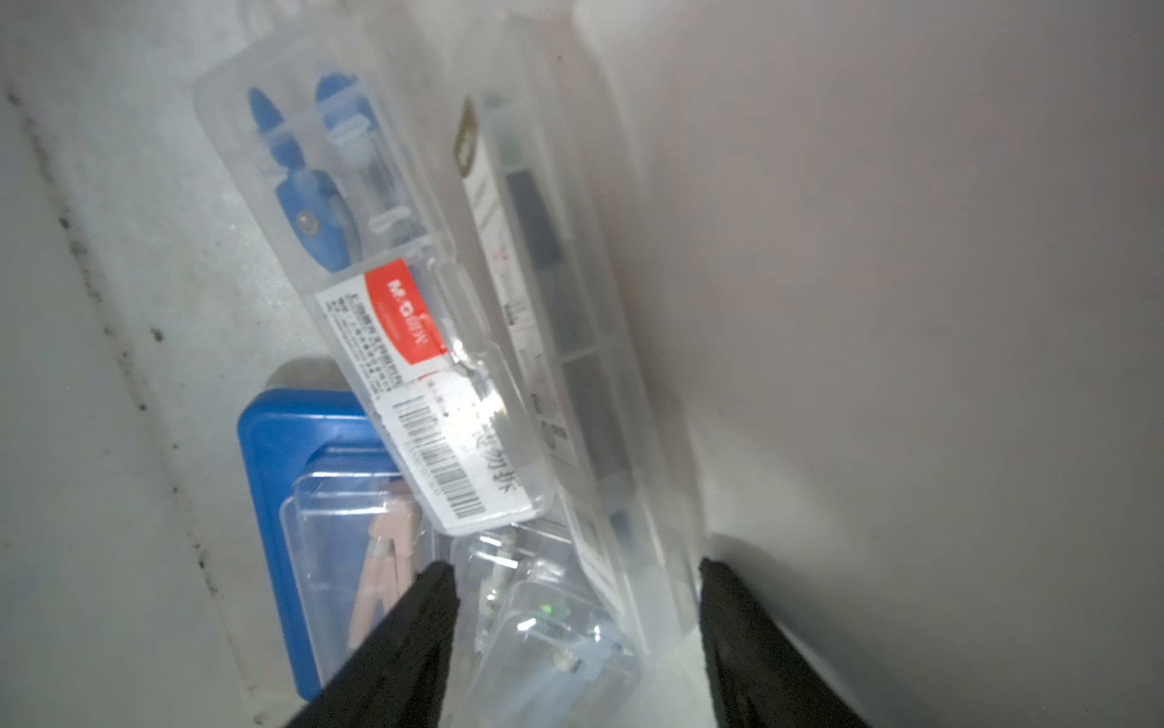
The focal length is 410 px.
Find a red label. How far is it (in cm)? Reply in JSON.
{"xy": [402, 312], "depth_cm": 8.3}
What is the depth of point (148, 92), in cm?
8.7
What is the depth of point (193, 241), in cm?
9.9
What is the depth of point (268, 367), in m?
0.111
